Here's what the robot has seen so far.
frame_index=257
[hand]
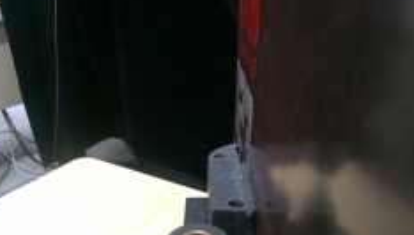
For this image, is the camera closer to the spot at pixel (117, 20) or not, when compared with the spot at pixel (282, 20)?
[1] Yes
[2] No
[2] No

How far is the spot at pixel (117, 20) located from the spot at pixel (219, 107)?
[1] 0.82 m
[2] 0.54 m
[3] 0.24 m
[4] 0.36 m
[2] 0.54 m

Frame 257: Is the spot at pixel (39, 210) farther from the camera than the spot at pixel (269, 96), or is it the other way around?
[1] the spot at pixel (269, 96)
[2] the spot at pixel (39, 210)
[2] the spot at pixel (39, 210)

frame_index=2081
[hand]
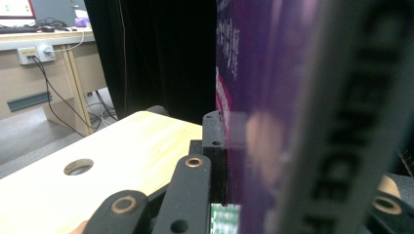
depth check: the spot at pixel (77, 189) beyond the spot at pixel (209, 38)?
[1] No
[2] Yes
[1] No

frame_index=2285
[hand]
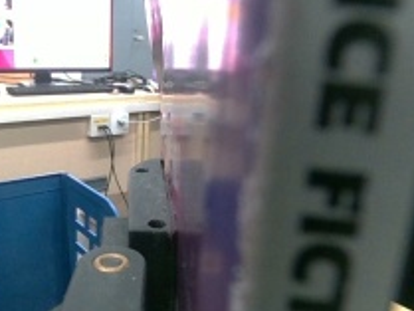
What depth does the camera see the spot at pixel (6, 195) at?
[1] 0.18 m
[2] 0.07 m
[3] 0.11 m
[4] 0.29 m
[4] 0.29 m

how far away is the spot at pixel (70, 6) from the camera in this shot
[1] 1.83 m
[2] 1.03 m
[1] 1.83 m

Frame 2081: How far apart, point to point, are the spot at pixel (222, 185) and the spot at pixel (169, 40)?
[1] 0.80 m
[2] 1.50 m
[2] 1.50 m

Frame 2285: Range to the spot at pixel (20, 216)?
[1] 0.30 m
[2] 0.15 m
[1] 0.30 m

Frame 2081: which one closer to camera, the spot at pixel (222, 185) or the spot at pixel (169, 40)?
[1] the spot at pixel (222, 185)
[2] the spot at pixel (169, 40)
[1] the spot at pixel (222, 185)

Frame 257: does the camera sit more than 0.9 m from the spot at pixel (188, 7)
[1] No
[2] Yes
[2] Yes

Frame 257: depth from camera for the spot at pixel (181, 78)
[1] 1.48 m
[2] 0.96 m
[1] 1.48 m

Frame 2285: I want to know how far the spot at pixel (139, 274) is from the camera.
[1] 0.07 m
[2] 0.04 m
[1] 0.07 m

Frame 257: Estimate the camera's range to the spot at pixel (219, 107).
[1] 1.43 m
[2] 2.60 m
[1] 1.43 m

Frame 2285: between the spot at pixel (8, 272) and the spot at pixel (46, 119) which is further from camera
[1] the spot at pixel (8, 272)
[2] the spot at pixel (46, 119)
[2] the spot at pixel (46, 119)

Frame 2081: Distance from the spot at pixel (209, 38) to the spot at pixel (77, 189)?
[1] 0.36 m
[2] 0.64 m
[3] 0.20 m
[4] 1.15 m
[4] 1.15 m

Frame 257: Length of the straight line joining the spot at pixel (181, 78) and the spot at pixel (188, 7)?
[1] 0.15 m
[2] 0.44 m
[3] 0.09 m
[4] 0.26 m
[4] 0.26 m

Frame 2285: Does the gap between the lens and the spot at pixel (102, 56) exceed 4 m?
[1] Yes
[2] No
[2] No

